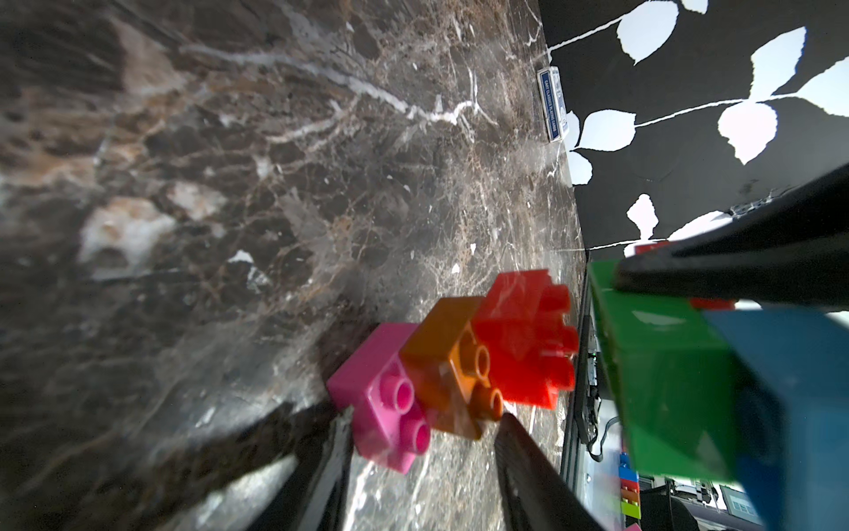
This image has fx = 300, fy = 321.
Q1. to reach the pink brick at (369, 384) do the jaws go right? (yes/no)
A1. No.

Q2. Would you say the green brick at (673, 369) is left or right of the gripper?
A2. Right.

